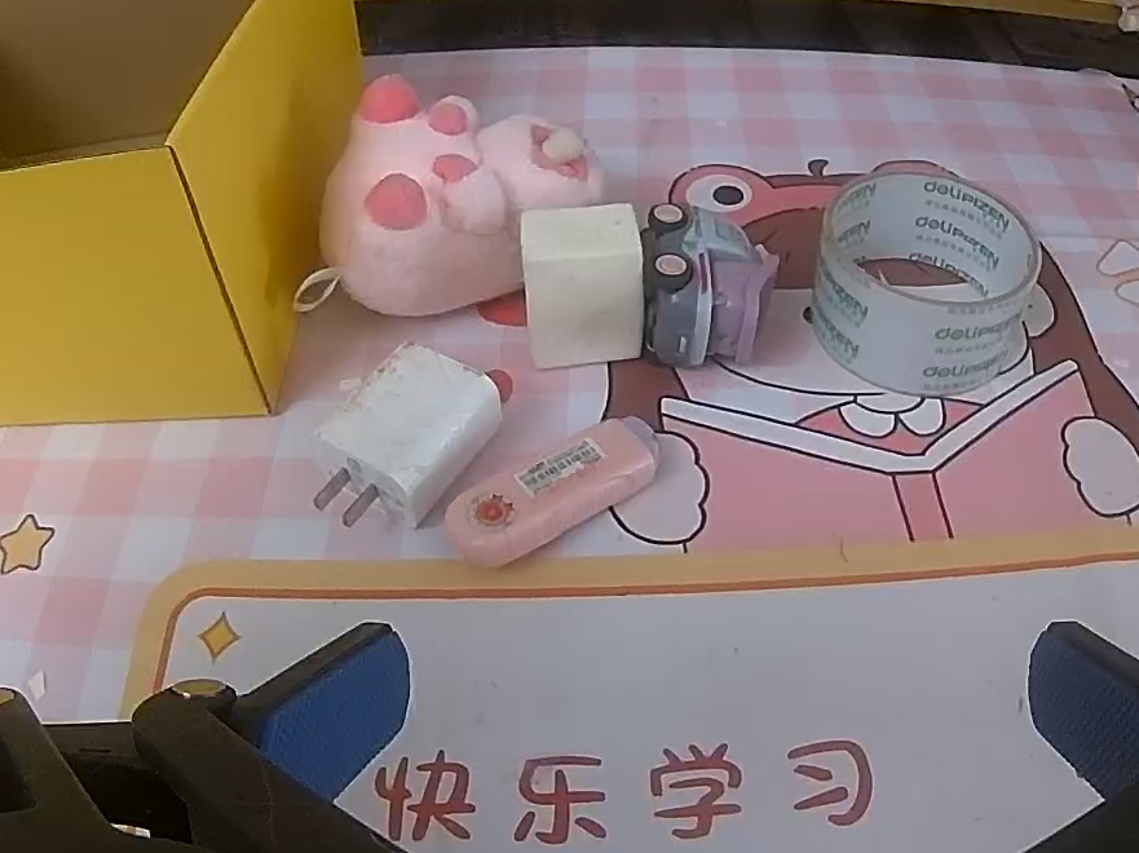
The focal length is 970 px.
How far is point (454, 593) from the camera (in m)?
0.286
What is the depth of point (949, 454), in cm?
33.4
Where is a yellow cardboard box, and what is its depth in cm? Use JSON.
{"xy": [60, 203], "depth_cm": 24.5}
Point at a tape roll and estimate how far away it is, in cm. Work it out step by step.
Position in the image: (928, 343)
Opposite edges: (817, 266), (1031, 299)
Span in the image = √((1031 − 817)² + (299 − 266)²) = 217 px
Real span ≈ 7.7 cm
Depth = focal length × real span / span in the image = 970 × 7.7 / 217 = 34.4 cm
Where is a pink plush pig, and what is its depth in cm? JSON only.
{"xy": [425, 197], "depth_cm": 31.5}
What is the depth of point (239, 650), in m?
0.266
